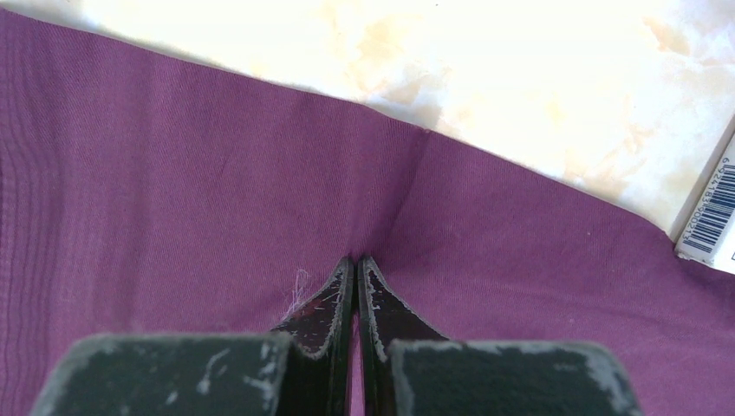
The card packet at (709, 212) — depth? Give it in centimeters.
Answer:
14.0
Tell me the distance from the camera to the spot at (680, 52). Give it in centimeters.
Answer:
13.0
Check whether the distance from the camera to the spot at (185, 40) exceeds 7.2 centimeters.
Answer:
yes
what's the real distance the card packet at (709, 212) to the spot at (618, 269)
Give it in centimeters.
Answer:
3.8
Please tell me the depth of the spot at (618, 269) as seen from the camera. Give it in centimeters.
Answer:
14.8
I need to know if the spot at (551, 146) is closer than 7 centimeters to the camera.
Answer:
no
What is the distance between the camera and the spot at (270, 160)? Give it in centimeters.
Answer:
13.5
